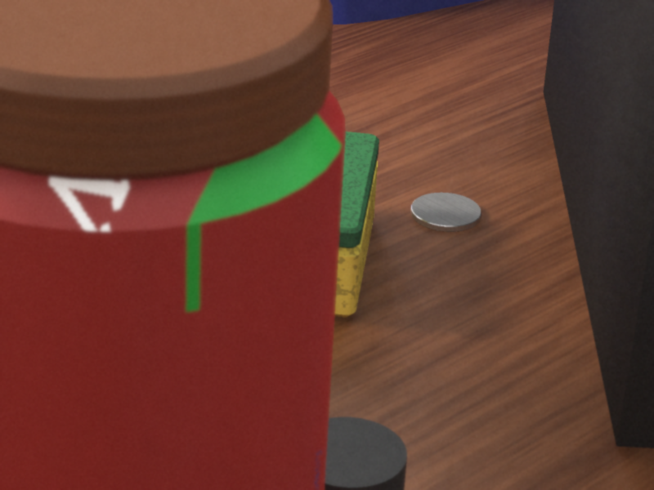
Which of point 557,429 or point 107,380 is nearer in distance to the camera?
point 107,380

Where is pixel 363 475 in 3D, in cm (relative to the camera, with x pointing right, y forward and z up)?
(0.7, 35.1, -4.7)

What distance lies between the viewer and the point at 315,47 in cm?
24.1

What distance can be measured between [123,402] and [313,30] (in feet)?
0.192

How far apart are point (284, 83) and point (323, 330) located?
4.6 centimetres

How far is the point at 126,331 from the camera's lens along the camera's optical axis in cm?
23.9

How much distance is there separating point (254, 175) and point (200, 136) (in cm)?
1.2

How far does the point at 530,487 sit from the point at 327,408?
129 mm

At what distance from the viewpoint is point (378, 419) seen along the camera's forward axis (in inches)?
16.48

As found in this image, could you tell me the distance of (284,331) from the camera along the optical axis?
0.253 m

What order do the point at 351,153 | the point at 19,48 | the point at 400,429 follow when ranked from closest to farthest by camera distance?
the point at 19,48 → the point at 400,429 → the point at 351,153

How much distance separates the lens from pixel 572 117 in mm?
515

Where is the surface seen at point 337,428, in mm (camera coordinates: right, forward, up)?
(2, 365, -38)

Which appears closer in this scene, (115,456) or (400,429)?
(115,456)

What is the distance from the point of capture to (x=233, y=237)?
23.8cm

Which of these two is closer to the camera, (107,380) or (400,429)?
(107,380)

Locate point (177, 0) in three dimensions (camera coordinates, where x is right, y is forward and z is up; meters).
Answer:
(-0.021, 0.249, 0.035)

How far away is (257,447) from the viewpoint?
0.260 m

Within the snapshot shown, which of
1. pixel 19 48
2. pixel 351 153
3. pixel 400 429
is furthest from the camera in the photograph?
pixel 351 153

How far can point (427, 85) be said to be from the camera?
587 mm

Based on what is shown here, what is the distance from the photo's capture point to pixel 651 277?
1.280ft

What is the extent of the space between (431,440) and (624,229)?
69mm

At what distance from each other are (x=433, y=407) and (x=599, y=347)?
5.0 cm
